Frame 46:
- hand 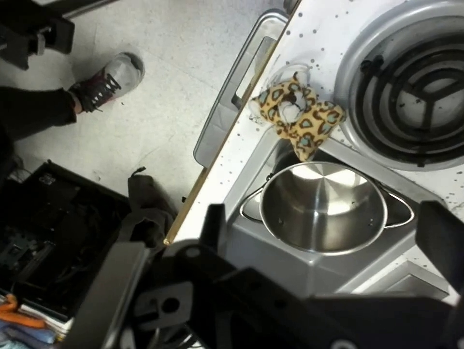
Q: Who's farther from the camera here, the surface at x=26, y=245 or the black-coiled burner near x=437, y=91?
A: the surface at x=26, y=245
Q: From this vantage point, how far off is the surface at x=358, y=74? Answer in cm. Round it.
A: approximately 25 cm
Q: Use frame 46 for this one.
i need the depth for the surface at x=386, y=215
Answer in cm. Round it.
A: approximately 32 cm
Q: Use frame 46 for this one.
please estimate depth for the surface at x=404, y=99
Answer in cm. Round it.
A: approximately 25 cm
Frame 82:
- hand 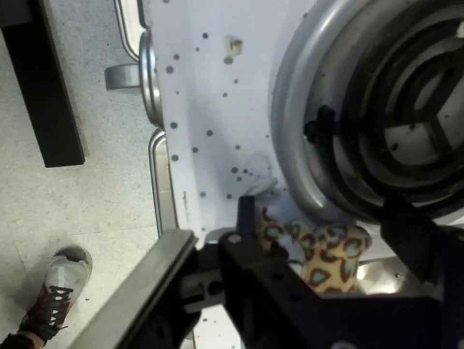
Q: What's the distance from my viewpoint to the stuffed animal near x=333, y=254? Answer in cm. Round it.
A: approximately 14 cm
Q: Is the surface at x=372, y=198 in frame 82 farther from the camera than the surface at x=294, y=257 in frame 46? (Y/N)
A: N
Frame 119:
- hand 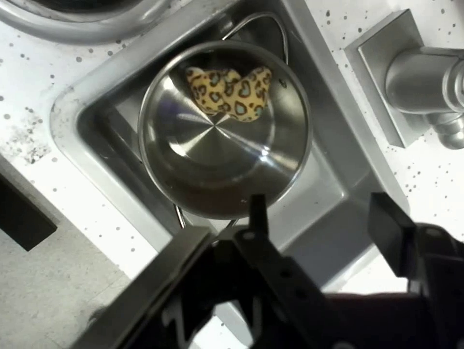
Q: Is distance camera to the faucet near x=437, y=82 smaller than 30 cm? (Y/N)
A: Y
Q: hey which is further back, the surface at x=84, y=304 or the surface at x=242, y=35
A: the surface at x=84, y=304
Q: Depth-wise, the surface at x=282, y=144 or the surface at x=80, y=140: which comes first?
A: the surface at x=80, y=140
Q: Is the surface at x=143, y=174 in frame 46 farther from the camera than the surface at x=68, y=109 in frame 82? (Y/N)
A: Y
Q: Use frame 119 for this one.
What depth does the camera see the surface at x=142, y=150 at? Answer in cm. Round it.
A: approximately 23 cm
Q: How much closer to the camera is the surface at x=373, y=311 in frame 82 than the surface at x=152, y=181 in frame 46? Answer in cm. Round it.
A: 114 cm
